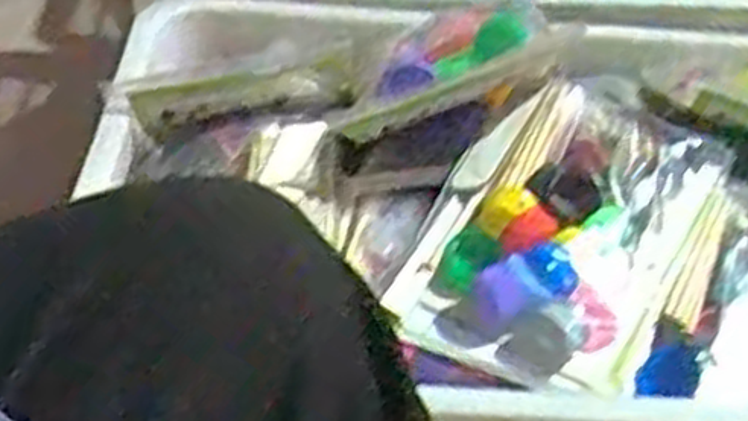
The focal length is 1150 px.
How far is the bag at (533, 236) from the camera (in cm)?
64.5
